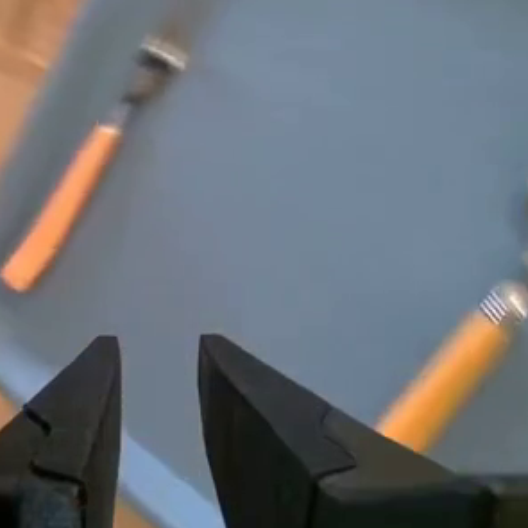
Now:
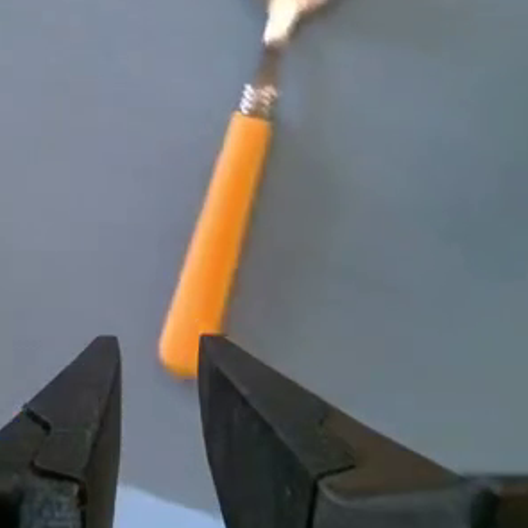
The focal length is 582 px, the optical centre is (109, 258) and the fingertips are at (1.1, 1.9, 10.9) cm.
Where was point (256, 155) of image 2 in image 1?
[486, 352]
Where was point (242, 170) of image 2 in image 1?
[469, 360]
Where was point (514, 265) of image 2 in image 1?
out of view
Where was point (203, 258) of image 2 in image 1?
[409, 416]
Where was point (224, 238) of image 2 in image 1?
[433, 407]
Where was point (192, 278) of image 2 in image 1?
[395, 425]
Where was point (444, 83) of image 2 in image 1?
out of view
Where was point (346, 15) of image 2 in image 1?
out of view
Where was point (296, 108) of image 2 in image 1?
out of view
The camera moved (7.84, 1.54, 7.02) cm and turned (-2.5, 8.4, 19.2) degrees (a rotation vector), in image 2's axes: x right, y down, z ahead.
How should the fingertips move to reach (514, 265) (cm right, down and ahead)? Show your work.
In image 1: out of view, so can't triangulate
Estimated depth: about 18.8 cm
Right of the camera = (x - centre x) * depth / focal length = (514 - 109) * 18.8 / 582 = 13.1 cm
Down from the camera = (y - centre y) * depth / focal length = (265 - 258) * 18.8 / 582 = 0.2 cm
From the fingertips = (right, down, depth) - fingertips = (13.1, 0.2, 18.8) - (1.1, 1.9, 10.9) = (12.0, -1.7, 7.9) cm
Between the fingers? no
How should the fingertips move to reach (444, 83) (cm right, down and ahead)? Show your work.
In image 1: out of view, so can't triangulate
Estimated depth: about 18.8 cm
Right of the camera: about 11.0 cm
Down from the camera: about -5.7 cm
From the fingertips = (right, down, depth) - fingertips = (11.0, -5.7, 18.8) - (1.1, 1.9, 10.9) = (9.9, -7.6, 7.9) cm
Between the fingers? no
